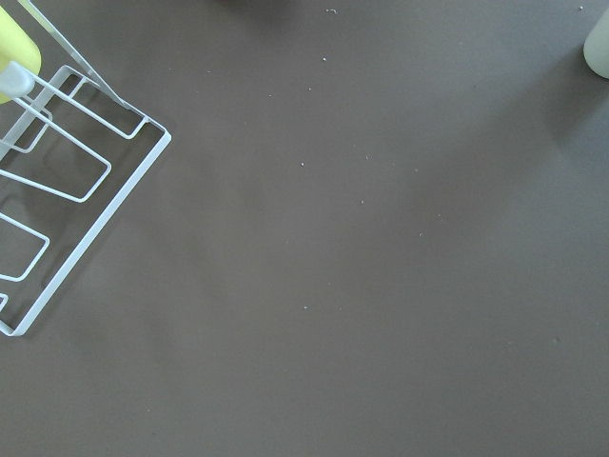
* **distance from camera to the surface at [418, 273]:** 15 inches
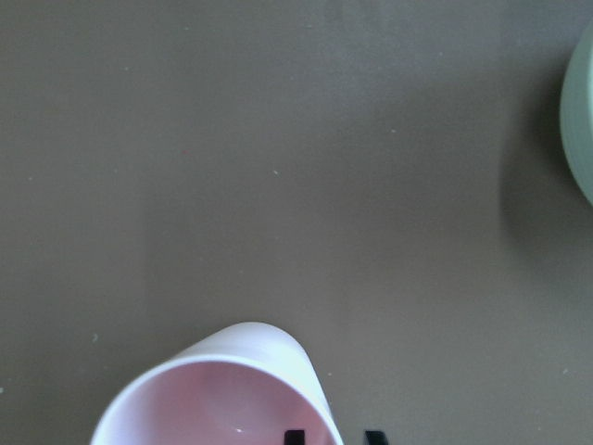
* **distance from camera to the surface at [146, 295]:** 8 inches
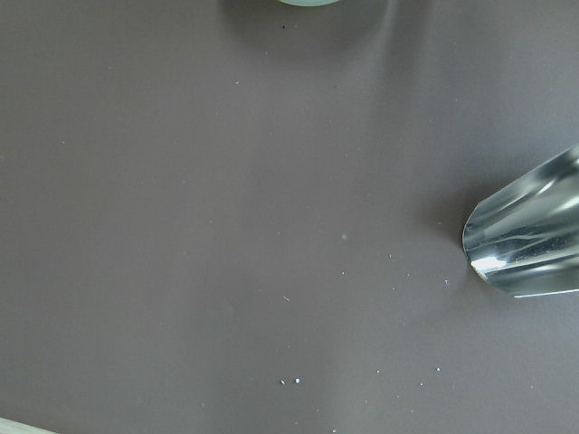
* **distance from camera to the surface at [8, 272]:** 13 inches
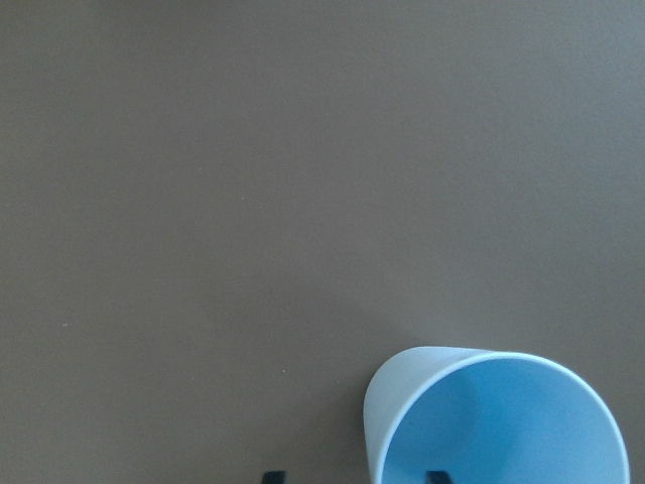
* **distance from camera to the surface at [454, 216]:** 9 inches
